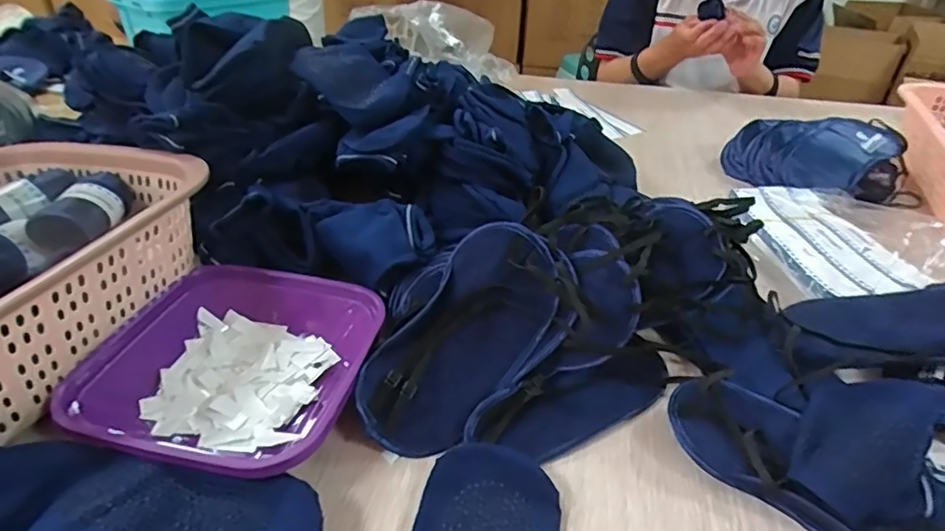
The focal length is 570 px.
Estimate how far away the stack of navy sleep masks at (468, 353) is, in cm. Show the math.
Endpoints: (540, 237), (367, 433)
Actual size ≈ 19.0 cm
Apparent size = √((540 − 367)² + (433 − 237)²) = 261 px
Distance = focal length × actual size ÷ apparent size = 570 × 19.0 ÷ 261 = 41.5 cm
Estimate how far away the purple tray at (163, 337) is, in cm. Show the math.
Endpoints: (55, 389), (353, 387)
Actual size ≈ 22.5 cm
Apparent size = √((353 − 55)² + (389 − 387)²) = 298 px
Distance = focal length × actual size ÷ apparent size = 570 × 22.5 ÷ 298 = 43.0 cm
